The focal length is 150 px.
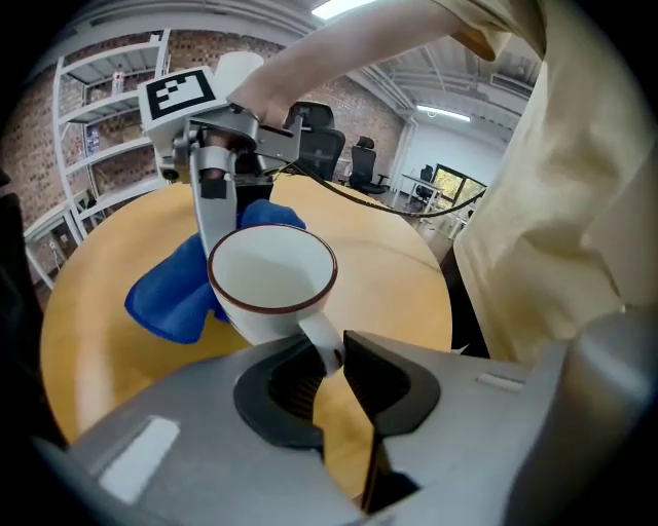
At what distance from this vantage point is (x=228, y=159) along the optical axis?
0.10 meters

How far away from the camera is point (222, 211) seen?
0.10 metres

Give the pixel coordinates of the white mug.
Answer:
(273,272)

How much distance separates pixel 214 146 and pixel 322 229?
0.27 m

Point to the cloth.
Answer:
(175,292)

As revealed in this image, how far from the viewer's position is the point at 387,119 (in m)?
3.10

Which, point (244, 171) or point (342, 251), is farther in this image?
point (342, 251)

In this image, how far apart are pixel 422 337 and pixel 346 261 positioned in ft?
0.55

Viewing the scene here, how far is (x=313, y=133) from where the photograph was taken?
0.80m

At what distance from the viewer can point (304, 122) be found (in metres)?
0.76

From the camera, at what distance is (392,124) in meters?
3.31

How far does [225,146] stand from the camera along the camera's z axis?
9.7 centimetres

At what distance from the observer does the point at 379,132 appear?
3.17 meters

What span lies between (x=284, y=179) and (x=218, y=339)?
0.65 meters

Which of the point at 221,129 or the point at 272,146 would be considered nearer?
the point at 221,129

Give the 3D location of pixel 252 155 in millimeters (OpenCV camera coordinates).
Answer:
(-73, -97, 121)

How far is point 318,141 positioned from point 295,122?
0.91 meters

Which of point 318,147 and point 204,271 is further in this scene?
point 318,147

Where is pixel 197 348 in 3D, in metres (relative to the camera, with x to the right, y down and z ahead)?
(-0.131, 0.089, 0.112)
